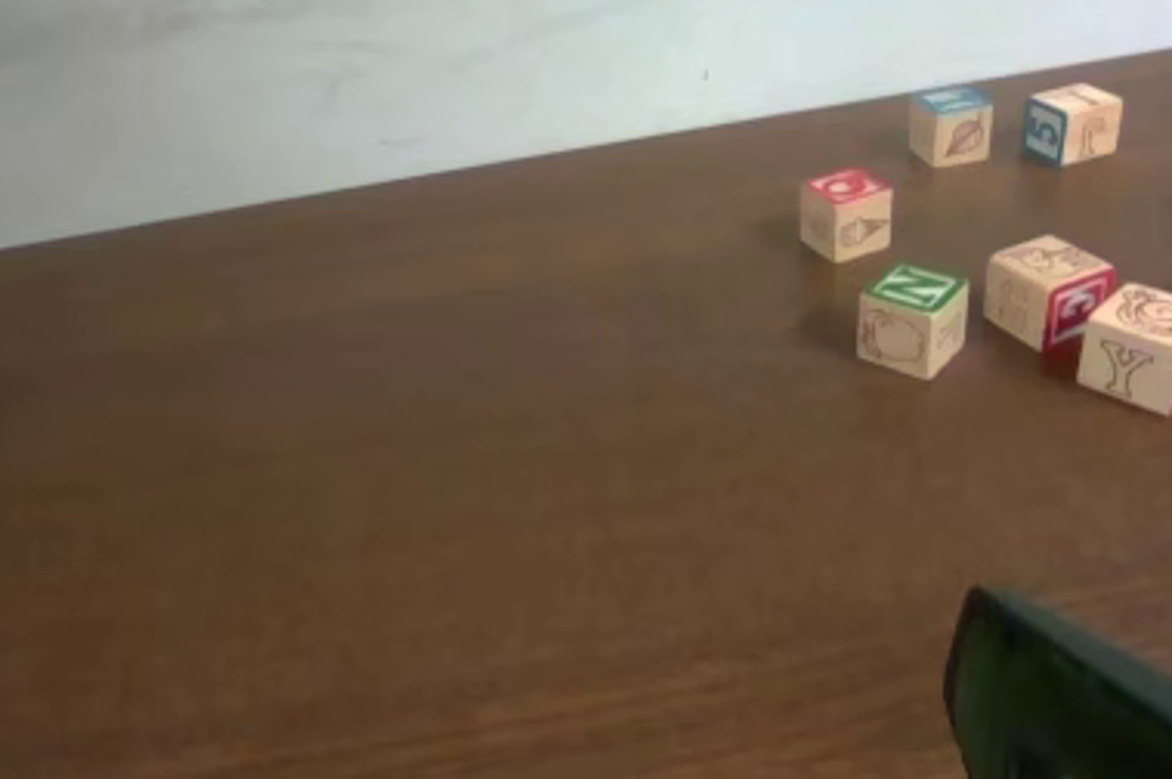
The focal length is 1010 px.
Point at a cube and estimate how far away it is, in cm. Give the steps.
Position in the image: (1151, 347)
Endpoints: (1134, 402), (1166, 292)
Apparent span = √((1166 − 1134)² + (402 − 292)²) = 115 px
Actual span ≈ 3.9 cm
Depth = focal length × actual span / apparent span = 1010 × 3.9 / 115 = 34.3 cm
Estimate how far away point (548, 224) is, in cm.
53.6
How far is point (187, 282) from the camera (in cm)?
55.0
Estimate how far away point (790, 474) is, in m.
0.343
